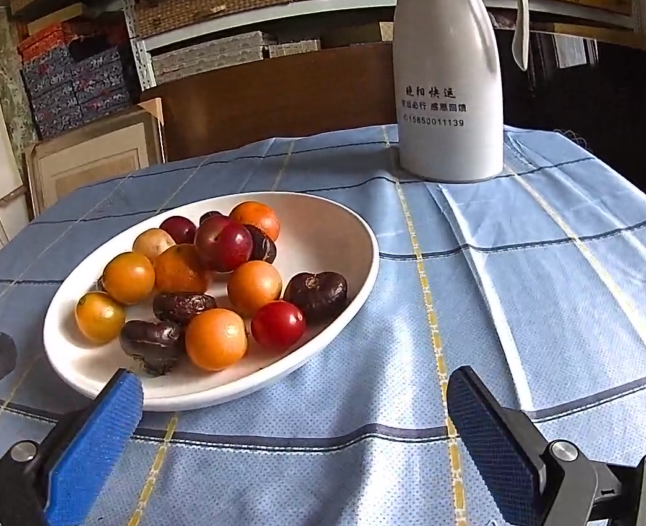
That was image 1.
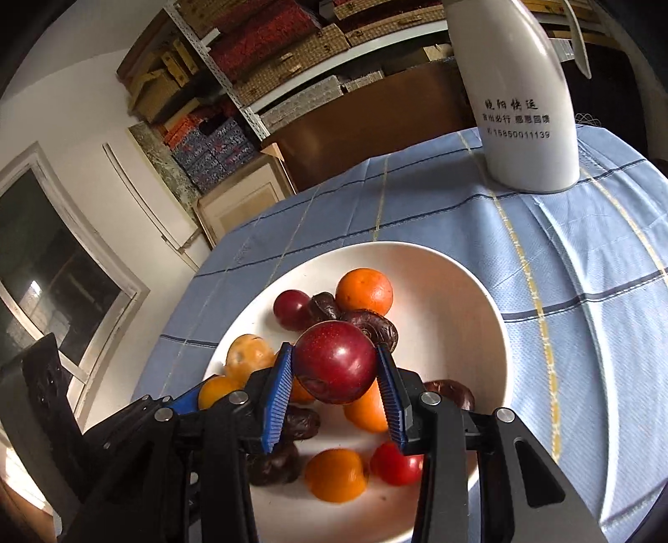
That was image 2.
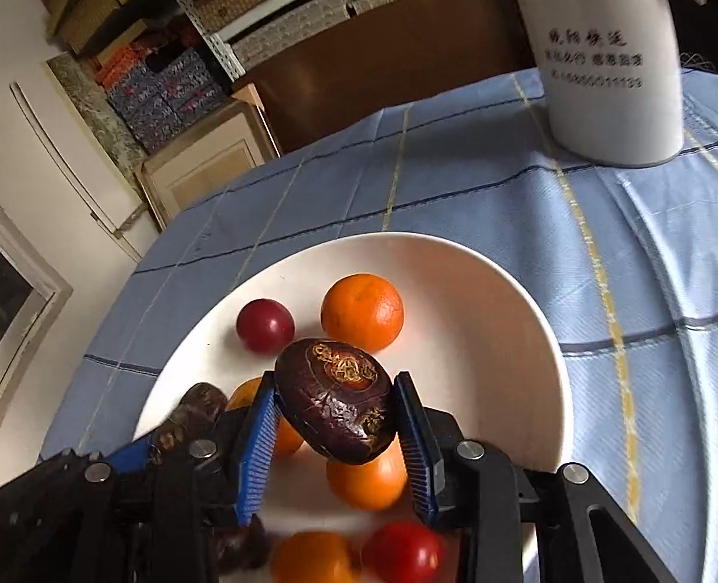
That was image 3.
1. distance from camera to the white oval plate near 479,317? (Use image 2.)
Roughly 14.6 centimetres from the viewpoint.
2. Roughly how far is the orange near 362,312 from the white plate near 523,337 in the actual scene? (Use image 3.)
About 8.2 centimetres.
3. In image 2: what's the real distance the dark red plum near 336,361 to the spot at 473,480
I get 8.6 centimetres.
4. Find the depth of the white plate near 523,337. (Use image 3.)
The camera is 15.1 centimetres from the white plate near 523,337.
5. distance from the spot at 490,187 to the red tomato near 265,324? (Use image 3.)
Around 21.2 centimetres, point to point.
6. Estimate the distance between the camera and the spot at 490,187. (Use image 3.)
Approximately 28.3 centimetres.
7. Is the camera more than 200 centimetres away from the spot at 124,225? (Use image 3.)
no
